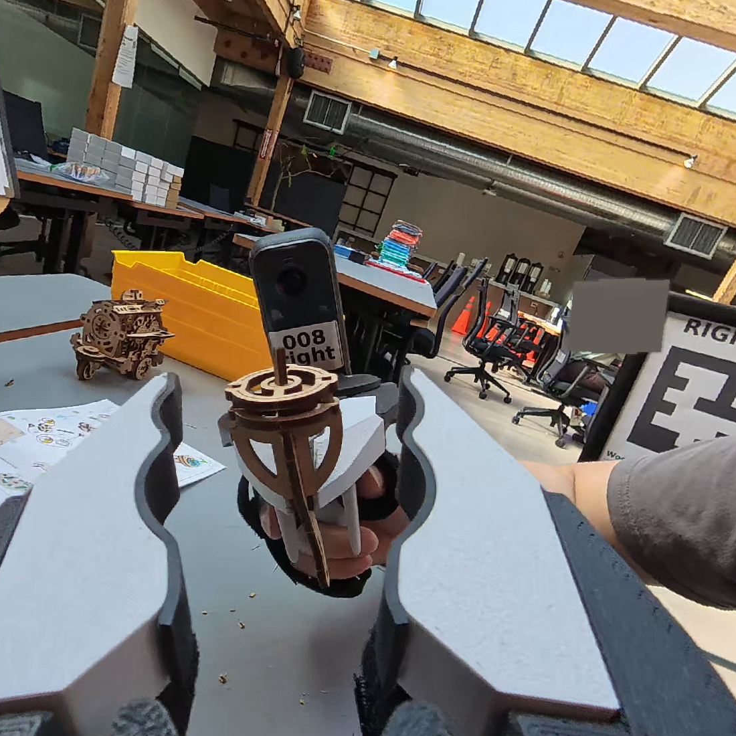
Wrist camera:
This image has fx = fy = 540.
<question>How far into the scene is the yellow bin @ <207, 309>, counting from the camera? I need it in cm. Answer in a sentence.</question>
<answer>Seen from the camera, the yellow bin @ <207, 309> lies at a depth of 64.3 cm.</answer>
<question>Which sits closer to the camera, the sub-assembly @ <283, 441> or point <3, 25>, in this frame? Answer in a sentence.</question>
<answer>Between the sub-assembly @ <283, 441> and point <3, 25>, the one more in the foreground is the sub-assembly @ <283, 441>.</answer>
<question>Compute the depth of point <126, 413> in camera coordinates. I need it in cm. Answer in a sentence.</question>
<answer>Point <126, 413> sits 10.7 cm from the camera.</answer>
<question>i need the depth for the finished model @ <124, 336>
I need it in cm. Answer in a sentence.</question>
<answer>The finished model @ <124, 336> appears at a camera distance of 50.8 cm.</answer>
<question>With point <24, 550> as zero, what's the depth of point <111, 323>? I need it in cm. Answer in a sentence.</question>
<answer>The depth of point <111, 323> minus the depth of point <24, 550> comes out to 43.6 cm.</answer>
